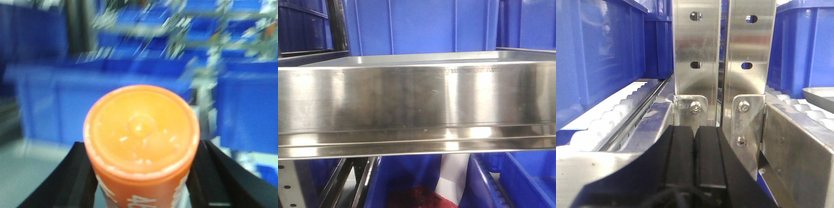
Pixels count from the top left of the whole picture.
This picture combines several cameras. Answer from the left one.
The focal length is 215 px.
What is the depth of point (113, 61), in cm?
86.0
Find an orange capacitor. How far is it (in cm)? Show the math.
Pixel: (142, 134)
Endpoints: (85, 146), (198, 146)
Size in the image = 198 - 85 = 113 px
Physical size ~ 4.3 cm
Distance = focal length * physical size / size in the image = 215 * 4.3 / 113 = 8.2 cm
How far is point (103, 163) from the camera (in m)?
0.077
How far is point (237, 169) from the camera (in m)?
0.082
